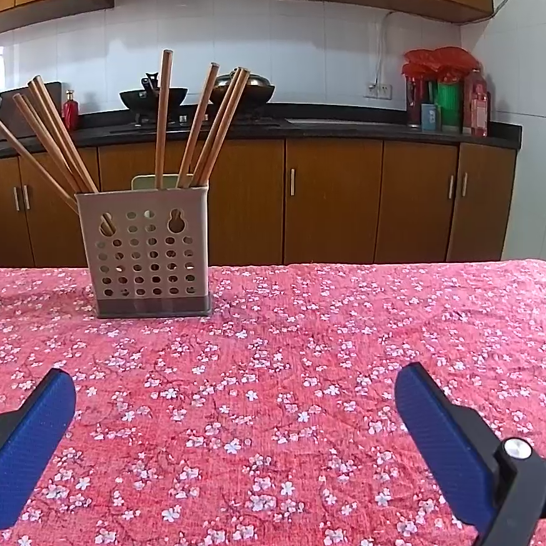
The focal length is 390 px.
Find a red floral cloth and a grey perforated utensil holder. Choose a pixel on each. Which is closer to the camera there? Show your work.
Red floral cloth: at (238, 496), depth: about 20.7 cm
Grey perforated utensil holder: at (148, 268), depth: about 39.6 cm
Comparison: 20.7 < 39.6
Closer: red floral cloth
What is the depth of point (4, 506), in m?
0.060
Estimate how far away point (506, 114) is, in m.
1.515
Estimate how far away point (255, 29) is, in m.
1.799
